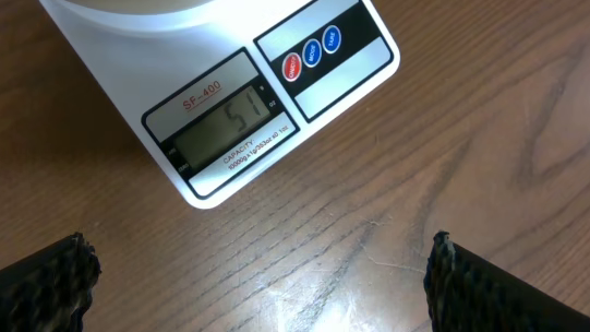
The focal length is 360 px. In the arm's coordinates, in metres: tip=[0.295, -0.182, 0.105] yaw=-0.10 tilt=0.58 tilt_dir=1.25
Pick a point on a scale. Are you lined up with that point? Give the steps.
Scale: pixel (239, 103)
Where the gripper would land: (235, 215)
Offset right in the picture: about 0.001 m
Offset up in the picture: about 0.062 m
Picture right, in the arm's axes = (cos(yaw), sin(yaw)) = (cos(-0.10), sin(-0.10)) = (0.995, -0.100)
Picture up, in the arm's axes = (-sin(yaw), cos(yaw)) = (0.100, 0.995)
Move = offset right * picture right + offset up * picture up = 0.001 * (0.995, -0.100) + 0.062 * (0.100, 0.995) = (0.007, 0.062) m
Target = tip + move = (0.295, -0.182) + (0.007, 0.062) = (0.302, -0.120) m
Length of the move = sqrt(0.007^2 + 0.062^2) = 0.062 m
Lined up (within 0.02 m)? 0.062 >= 0.02, so no
